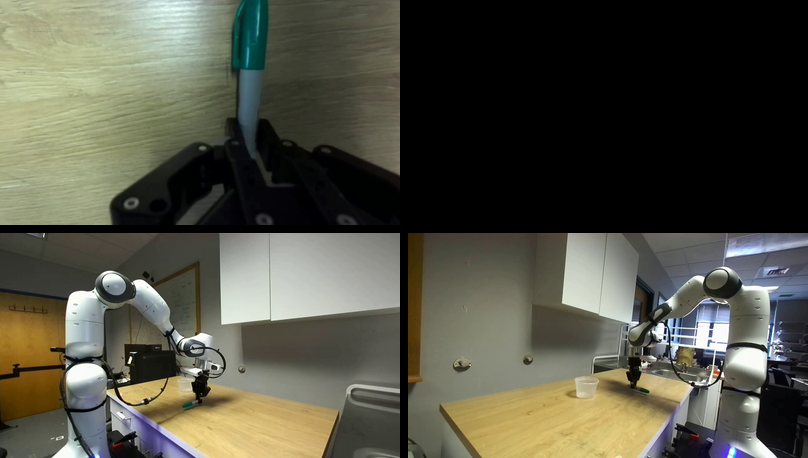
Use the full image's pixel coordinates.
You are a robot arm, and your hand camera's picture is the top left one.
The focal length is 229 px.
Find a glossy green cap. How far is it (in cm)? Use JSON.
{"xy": [253, 37], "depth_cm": 14.4}
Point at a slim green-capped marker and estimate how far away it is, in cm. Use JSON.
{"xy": [251, 81], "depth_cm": 15.1}
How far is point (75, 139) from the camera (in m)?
0.184
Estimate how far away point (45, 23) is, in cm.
16.3
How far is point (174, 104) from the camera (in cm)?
18.3
